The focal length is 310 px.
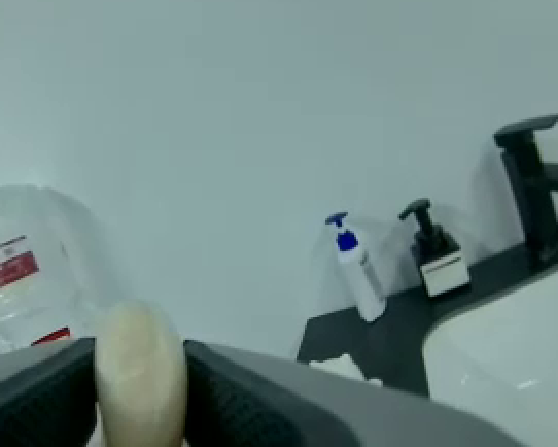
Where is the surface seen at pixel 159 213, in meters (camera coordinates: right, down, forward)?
(-0.253, -0.020, 0.640)

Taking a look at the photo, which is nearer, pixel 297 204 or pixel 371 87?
pixel 371 87

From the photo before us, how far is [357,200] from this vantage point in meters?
0.554

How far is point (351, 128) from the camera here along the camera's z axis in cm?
52.3

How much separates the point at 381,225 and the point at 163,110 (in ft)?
1.499

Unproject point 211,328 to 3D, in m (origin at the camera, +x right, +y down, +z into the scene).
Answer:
(-0.141, 0.240, 0.689)

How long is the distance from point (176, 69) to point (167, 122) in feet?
0.361

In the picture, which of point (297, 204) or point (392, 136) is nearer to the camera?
point (392, 136)

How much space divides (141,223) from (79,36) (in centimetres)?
49.5

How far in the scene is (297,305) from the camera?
626 millimetres

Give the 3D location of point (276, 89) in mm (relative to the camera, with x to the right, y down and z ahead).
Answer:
(7, -227, 525)

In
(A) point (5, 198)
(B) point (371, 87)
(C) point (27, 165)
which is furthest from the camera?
(C) point (27, 165)

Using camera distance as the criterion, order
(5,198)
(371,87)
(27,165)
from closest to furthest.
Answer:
(371,87) < (5,198) < (27,165)

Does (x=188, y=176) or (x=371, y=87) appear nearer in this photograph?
(x=371, y=87)

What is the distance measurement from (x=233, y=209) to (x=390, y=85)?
0.342 m

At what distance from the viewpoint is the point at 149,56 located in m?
0.543

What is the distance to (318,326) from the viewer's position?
56.0cm

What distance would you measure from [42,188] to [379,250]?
0.847 m

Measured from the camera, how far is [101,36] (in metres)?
0.543

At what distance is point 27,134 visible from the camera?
667 mm

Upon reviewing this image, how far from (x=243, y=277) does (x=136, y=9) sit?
0.608m

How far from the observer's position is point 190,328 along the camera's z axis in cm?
70.4

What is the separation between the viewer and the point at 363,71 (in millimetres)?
494
